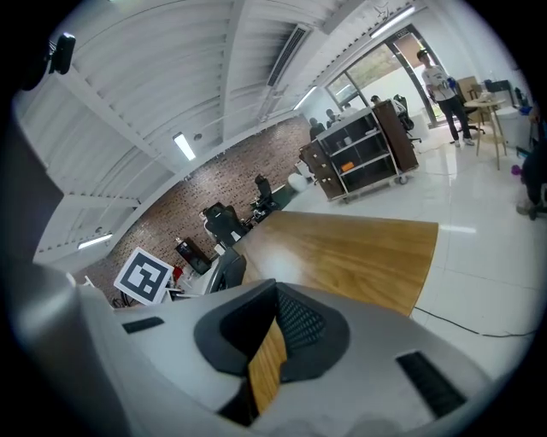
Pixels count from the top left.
Tell me the distance from the viewpoint to pixel (291, 147).
Answer: 3.90 meters, roughly.
Tell me: pixel (256, 215) or pixel (300, 167), which is nearer the camera?
Answer: Pixel (256, 215), I think.
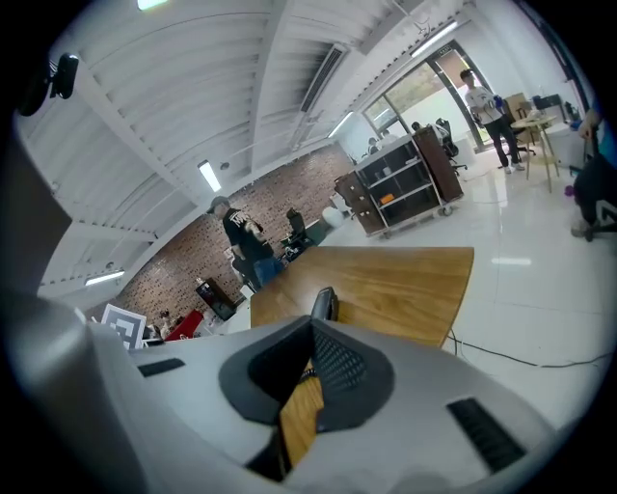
Tell me the distance from the viewpoint to pixel (392, 222).
Answer: 1.67 meters, roughly.
Tell me: pixel (349, 143) or pixel (229, 179), which is nearer the camera?
Answer: Pixel (229, 179), I think.
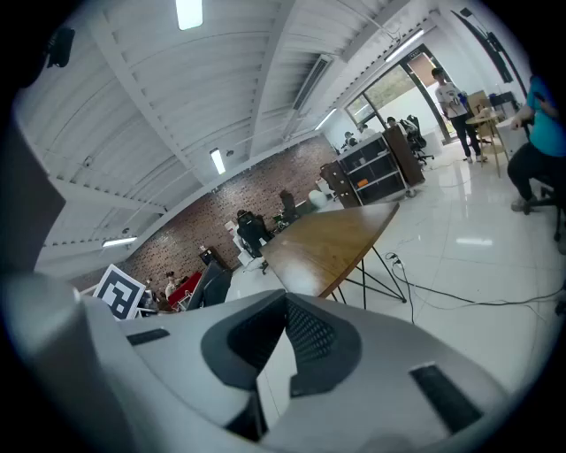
Tell me the distance from the viewpoint to pixel (294, 195).
Answer: 4.19 meters, roughly.
Tell me: pixel (359, 180) or pixel (385, 289), which is nearer the camera?
Answer: Pixel (385, 289), I think.
